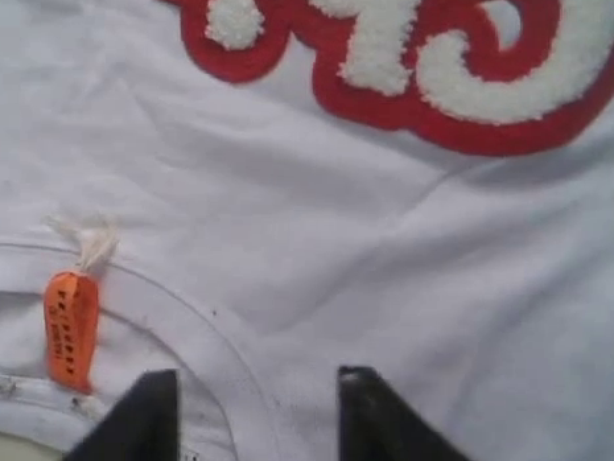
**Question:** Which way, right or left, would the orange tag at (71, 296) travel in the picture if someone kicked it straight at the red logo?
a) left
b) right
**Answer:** b) right

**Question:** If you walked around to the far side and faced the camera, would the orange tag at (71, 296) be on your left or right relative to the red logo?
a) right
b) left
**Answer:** a) right

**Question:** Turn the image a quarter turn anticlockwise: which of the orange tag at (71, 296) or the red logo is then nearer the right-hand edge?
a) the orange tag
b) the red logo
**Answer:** a) the orange tag

